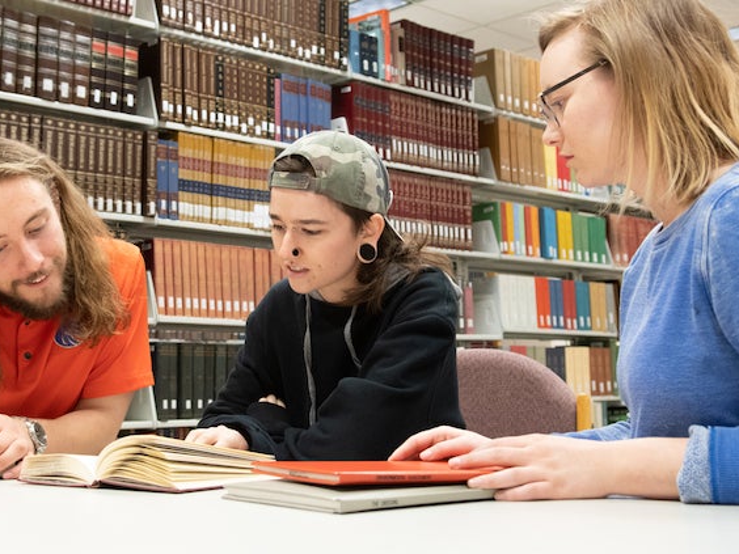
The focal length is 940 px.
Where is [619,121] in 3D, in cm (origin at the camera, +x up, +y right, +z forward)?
(19, 30, 115)

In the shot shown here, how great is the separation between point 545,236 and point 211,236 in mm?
2116

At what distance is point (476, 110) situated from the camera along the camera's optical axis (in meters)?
5.04

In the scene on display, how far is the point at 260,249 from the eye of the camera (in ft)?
13.2

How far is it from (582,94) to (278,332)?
0.86 meters

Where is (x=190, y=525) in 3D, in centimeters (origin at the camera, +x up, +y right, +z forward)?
(-23, -17, 87)

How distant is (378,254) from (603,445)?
2.83ft

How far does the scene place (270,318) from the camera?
1.85 m

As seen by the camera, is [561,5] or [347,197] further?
[347,197]

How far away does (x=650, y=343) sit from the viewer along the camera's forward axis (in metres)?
1.05

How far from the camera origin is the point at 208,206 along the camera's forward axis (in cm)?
384

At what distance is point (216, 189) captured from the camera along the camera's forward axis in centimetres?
386

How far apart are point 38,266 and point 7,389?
0.83 ft

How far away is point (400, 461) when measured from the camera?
113 cm

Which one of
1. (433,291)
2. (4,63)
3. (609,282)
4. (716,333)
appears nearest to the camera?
(716,333)

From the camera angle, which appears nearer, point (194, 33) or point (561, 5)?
point (561, 5)

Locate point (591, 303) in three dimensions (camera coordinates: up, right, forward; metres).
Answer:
(-0.15, 1.29, 5.53)

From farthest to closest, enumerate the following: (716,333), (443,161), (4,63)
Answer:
1. (443,161)
2. (4,63)
3. (716,333)

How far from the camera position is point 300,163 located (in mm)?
1684

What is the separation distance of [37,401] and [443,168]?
127 inches

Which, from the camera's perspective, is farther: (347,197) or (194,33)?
(194,33)

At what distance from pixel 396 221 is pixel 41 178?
2.78 metres

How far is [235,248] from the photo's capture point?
12.8ft
